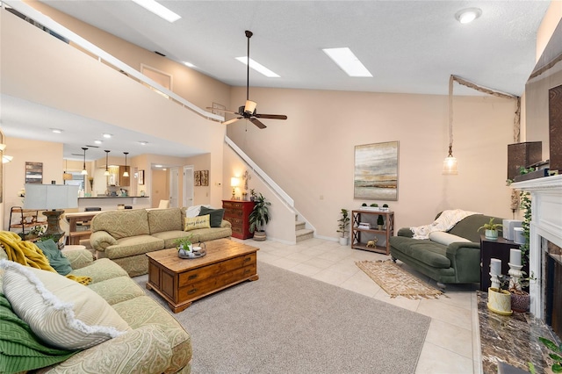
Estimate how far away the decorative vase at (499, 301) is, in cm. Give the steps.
Edges: (500, 289), (500, 315)
Real size ~ 23.9 cm
Apparent size = 315 - 289 = 26 px
Focal length ~ 230 px
Depth = focal length * real size / apparent size = 230 * 23.9 / 26 = 211.4 cm
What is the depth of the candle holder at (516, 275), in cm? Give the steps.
Edges: (511, 263), (510, 290)
Real size ~ 26.2 cm
Apparent size = sqrt((511 - 510)**2 + (290 - 263)**2) = 27 px
Depth = focal length * real size / apparent size = 230 * 26.2 / 27 = 223.2 cm
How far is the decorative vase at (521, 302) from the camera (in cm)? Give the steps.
Edges: (520, 291), (520, 312)
Real size ~ 19.3 cm
Apparent size = 312 - 291 = 21 px
Depth = focal length * real size / apparent size = 230 * 19.3 / 21 = 211.4 cm
